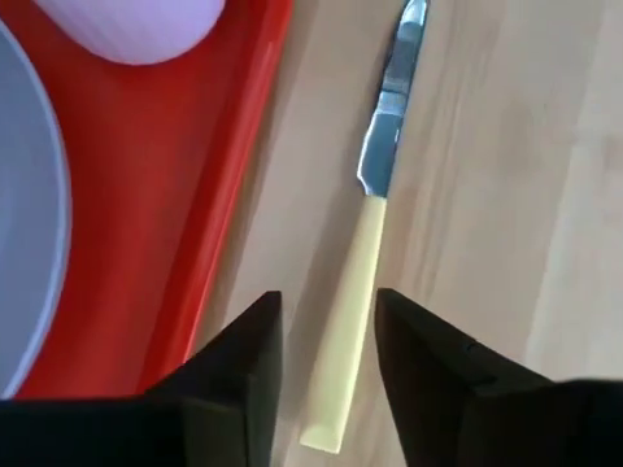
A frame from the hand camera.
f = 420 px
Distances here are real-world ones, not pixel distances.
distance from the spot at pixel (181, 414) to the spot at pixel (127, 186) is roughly 17 cm
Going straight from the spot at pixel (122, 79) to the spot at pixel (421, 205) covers 15 cm.
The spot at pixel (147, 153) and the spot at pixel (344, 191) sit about 9 cm from each other.
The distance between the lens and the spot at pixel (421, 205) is 20 cm.
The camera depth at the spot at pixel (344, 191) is 19 cm.
